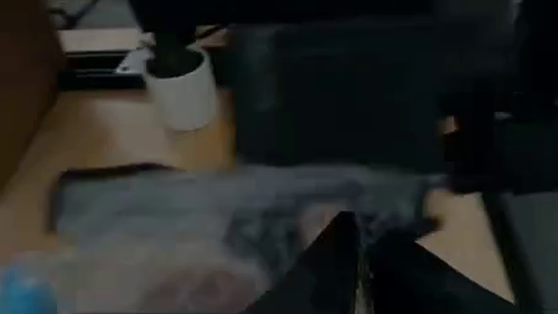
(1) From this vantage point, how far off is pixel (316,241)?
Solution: Pixel (316,241) has a depth from the camera of 85 millimeters.
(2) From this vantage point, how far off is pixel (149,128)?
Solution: Pixel (149,128) has a depth from the camera of 513 millimeters.
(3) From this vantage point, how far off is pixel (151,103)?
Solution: Pixel (151,103) has a depth from the camera of 555 millimeters.
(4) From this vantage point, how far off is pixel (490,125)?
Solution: Pixel (490,125) has a depth from the camera of 135 millimeters.
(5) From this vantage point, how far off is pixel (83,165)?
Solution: Pixel (83,165) has a depth from the camera of 473 millimeters.
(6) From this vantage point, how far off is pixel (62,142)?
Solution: Pixel (62,142) has a depth from the camera of 511 millimeters.
